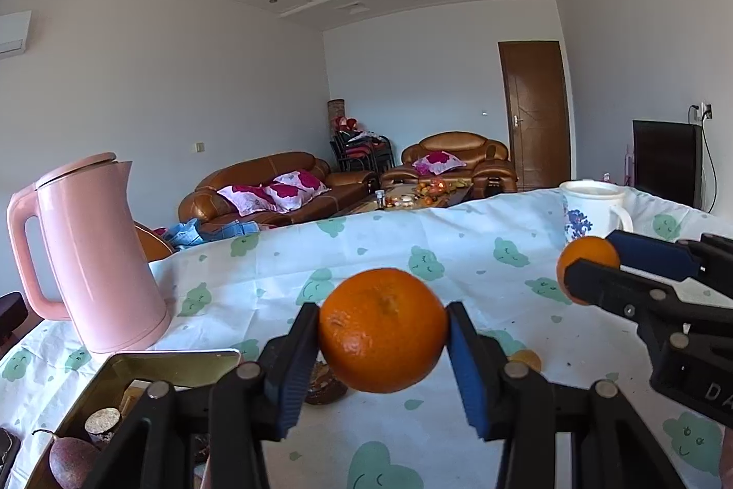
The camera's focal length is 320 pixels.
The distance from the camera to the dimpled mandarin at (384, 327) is 3.7 inches.
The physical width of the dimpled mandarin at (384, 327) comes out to 1.7 inches.
